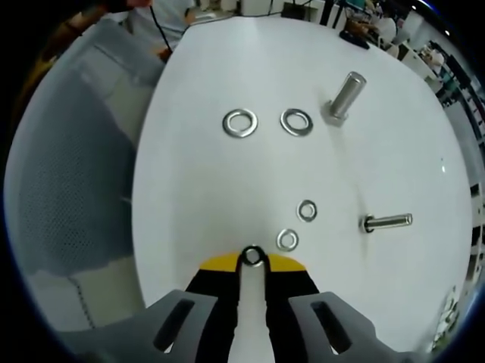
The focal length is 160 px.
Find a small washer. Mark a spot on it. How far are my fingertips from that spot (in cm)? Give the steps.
Where the fingertips would meet: pixel (252, 258), depth ≈ 12.5 cm
Small washer: pixel (239, 134), depth ≈ 14.9 cm
Ahead = object depth - fingertip depth = 14.9 - 12.5 = 2.4 cm
Right of the fingertips ≈ -1.1 cm
Down from the fingertips ≈ -11.1 cm
Distance = √(ahead² + right² + down²) = √(2.4² + (-1.1)² + (-11.1)²) = 11.4 cm
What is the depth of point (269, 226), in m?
0.128
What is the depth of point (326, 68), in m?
0.185
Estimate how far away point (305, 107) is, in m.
0.159
